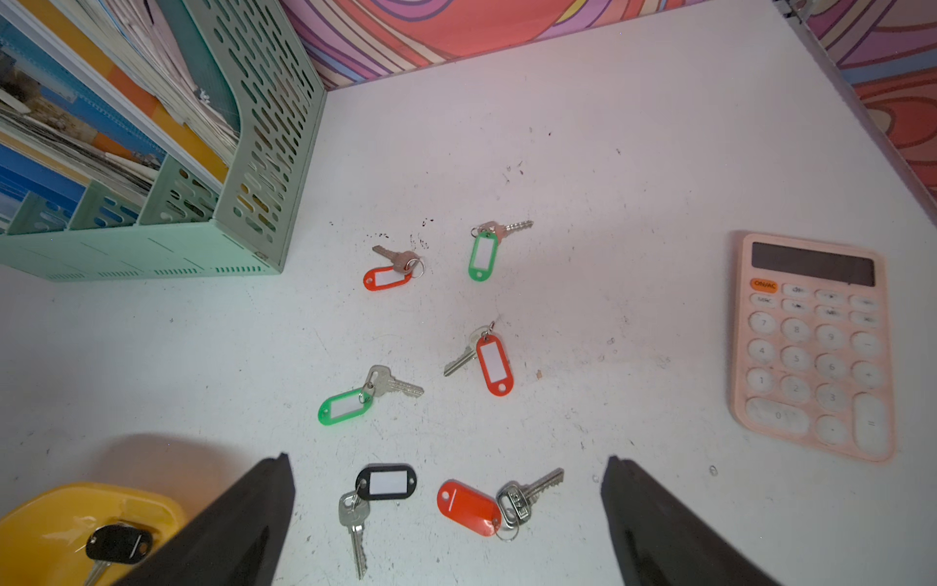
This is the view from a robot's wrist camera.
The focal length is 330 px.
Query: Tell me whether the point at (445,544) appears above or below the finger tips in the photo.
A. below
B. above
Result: A. below
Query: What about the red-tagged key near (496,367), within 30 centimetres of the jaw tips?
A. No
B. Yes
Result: B. Yes
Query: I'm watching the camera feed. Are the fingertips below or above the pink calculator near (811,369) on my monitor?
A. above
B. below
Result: B. below
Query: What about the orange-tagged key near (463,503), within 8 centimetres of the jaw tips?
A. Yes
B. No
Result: B. No
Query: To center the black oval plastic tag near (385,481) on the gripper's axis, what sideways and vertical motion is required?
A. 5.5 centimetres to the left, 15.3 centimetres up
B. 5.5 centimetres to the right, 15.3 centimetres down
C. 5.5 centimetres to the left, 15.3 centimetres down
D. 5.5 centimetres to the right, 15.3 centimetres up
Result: C. 5.5 centimetres to the left, 15.3 centimetres down
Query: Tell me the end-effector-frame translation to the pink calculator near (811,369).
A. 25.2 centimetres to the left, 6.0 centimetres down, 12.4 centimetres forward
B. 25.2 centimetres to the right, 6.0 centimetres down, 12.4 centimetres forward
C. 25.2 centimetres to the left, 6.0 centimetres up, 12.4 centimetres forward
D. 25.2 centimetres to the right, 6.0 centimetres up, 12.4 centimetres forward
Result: B. 25.2 centimetres to the right, 6.0 centimetres down, 12.4 centimetres forward
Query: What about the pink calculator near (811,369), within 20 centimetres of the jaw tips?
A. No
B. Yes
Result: A. No
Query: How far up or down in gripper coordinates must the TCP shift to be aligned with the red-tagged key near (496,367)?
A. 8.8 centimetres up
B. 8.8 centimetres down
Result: B. 8.8 centimetres down
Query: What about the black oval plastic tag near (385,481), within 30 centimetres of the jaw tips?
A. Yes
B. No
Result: A. Yes
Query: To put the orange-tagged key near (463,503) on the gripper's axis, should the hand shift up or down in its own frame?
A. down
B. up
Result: A. down
